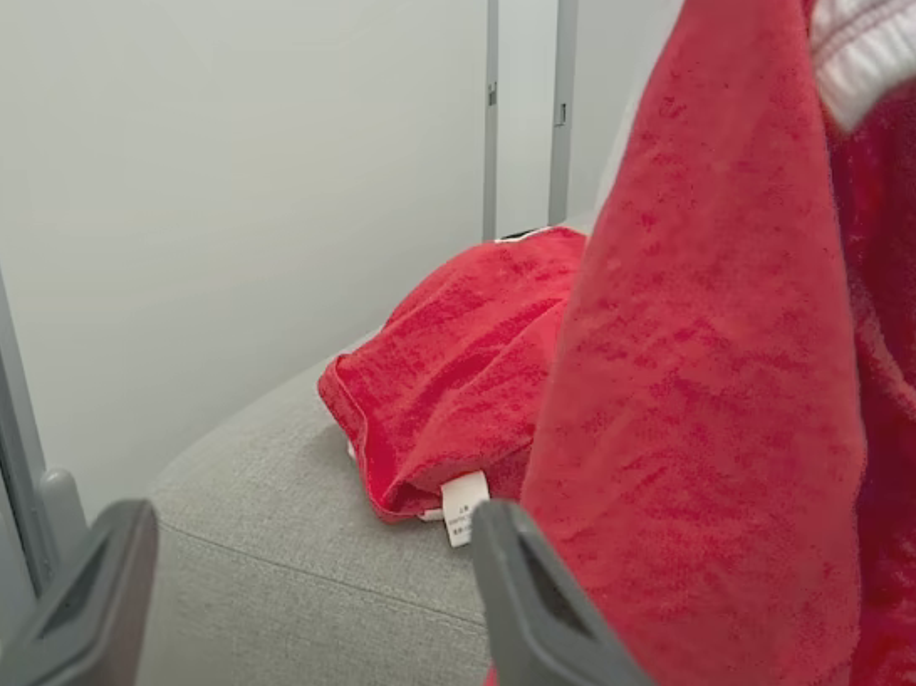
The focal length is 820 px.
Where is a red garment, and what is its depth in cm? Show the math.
Location: (455, 374)
Endpoints: (395, 523), (470, 249)
Apparent size = √((470 - 395)² + (523 - 249)²) = 284 px
True size ≈ 14.9 cm
Depth = focal length × true size / apparent size = 820 × 14.9 / 284 = 43.0 cm
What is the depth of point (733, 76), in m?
0.144
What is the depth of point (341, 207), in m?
1.087
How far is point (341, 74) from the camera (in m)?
1.028
